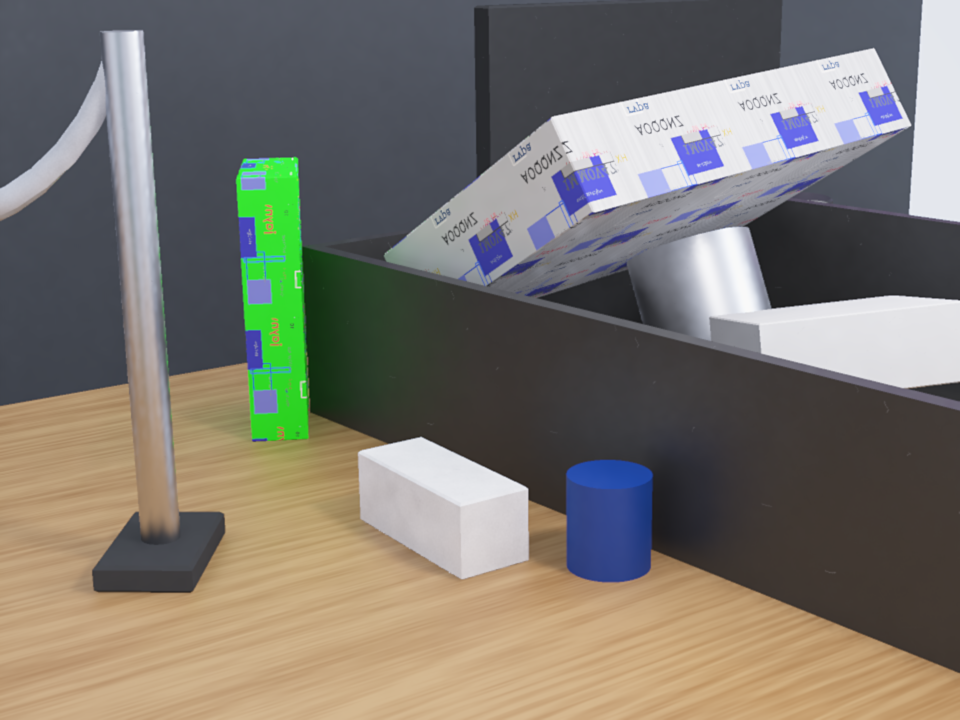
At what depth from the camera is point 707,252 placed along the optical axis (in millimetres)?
1010

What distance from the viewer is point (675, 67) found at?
8.903ft

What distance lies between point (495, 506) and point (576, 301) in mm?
440

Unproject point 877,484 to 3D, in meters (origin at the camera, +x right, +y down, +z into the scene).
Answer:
(0.181, 0.057, 0.663)

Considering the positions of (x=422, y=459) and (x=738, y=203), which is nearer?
(x=422, y=459)

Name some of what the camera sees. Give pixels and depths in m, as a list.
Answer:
- box [273, 298]: 0.950 m

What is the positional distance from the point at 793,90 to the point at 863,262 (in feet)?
0.727

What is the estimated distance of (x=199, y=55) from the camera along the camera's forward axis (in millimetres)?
3878

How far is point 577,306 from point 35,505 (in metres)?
0.477

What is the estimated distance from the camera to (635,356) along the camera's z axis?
0.769 meters

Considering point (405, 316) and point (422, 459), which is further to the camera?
point (405, 316)

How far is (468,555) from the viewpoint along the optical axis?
2.458 ft

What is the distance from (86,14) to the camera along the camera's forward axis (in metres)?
3.656

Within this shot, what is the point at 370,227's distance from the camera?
4.346 meters

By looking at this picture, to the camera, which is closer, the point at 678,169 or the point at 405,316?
the point at 678,169

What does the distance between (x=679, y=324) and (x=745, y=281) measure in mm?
55

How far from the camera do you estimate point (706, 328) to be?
1.006 metres

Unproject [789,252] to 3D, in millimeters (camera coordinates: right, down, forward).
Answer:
(249, -86, 1171)
